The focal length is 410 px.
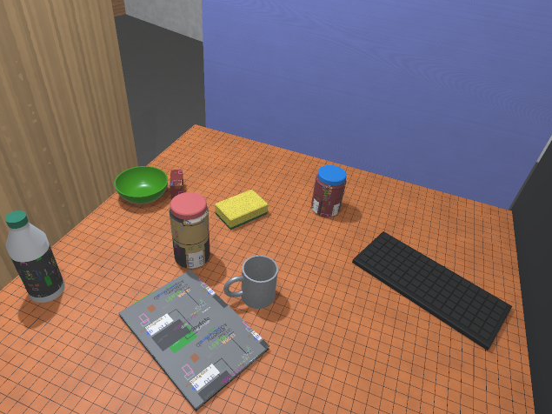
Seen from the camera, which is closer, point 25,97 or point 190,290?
point 190,290

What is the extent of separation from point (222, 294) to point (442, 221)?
23.11 inches

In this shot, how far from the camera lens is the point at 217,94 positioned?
4.320 ft

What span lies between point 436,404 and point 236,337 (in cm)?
34.9

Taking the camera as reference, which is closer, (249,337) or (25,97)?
(249,337)

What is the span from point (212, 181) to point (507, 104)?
77.4cm

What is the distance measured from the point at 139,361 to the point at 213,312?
14.8 centimetres

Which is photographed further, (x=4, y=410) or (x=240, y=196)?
(x=240, y=196)

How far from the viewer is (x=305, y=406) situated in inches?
25.61

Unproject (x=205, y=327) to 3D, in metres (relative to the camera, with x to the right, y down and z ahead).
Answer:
(-0.126, 0.216, 0.733)

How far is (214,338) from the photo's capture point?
0.717 m

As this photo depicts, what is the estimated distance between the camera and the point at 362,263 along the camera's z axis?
0.881 meters

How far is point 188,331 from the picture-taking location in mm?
723

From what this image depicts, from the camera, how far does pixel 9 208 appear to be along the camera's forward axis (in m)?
1.047

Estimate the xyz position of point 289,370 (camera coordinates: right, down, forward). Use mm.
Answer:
(22, 277, 695)

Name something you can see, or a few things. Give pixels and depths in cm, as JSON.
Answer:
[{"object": "box", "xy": [176, 183], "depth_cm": 98.9}, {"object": "bowl", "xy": [141, 184], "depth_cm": 103.6}, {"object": "jar", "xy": [329, 190], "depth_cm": 95.2}, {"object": "mug", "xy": [253, 289], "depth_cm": 75.0}]

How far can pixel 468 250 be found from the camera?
37.71 inches

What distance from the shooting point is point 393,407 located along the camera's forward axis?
0.661 metres
